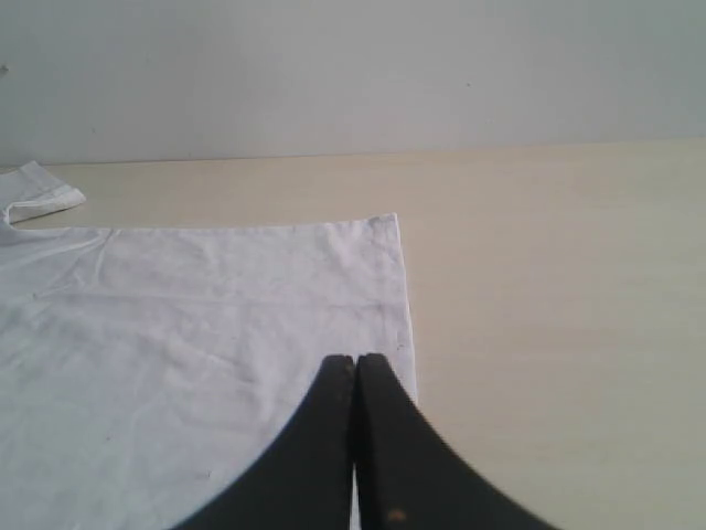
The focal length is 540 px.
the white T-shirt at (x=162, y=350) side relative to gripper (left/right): Left.
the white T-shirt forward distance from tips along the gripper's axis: 24.7 cm.
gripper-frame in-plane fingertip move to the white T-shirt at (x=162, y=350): 13.6 cm left and 13.7 cm down.
